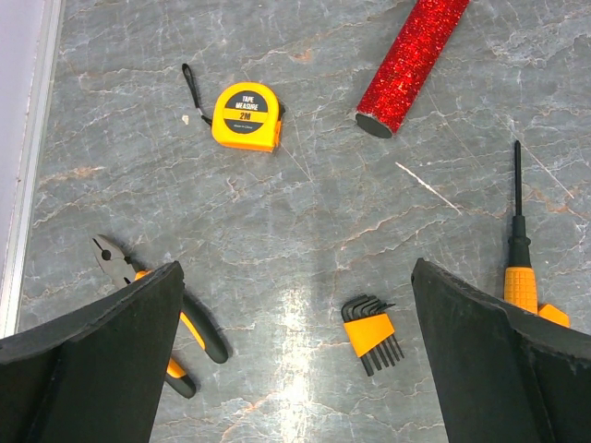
Q1. which is deeper the point at x=130, y=44 or the point at x=195, y=311
A1. The point at x=130, y=44

Q2. Tell me which of the point at x=511, y=348 and the point at x=82, y=269 is more distant from the lens.
A2. The point at x=82, y=269

Q3. For this image, is the point at x=235, y=182 less than 20cm away from the camera?
A3. No

Q4. What's the range from the camera to the point at x=206, y=371, in cm?
A4. Around 34.2cm

Q5. What depth does the camera see the point at x=166, y=178 at, in cm?
A5. Around 37.5cm

